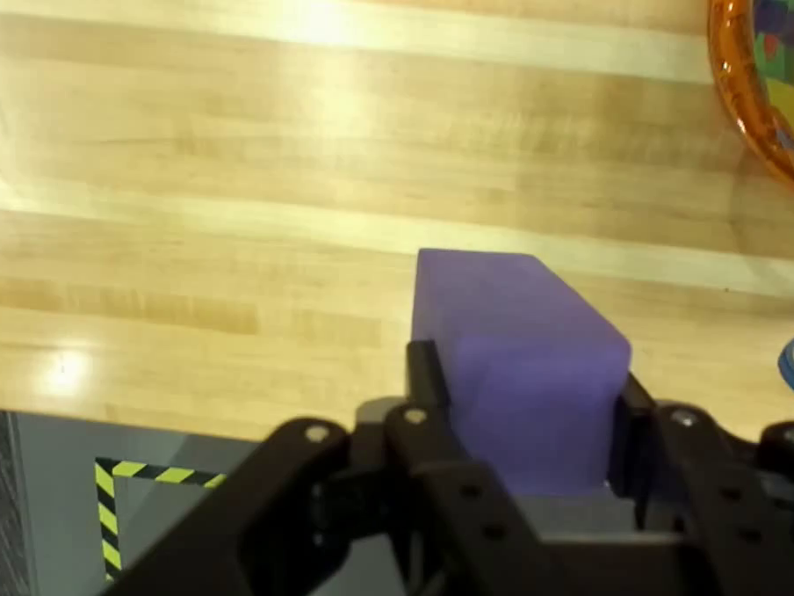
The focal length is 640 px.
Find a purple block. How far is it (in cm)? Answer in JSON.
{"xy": [514, 334], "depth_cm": 13.8}
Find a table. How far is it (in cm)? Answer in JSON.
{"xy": [184, 237], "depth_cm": 47.0}
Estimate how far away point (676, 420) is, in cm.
12.5
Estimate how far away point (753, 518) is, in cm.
9.1
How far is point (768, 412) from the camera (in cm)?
49.2
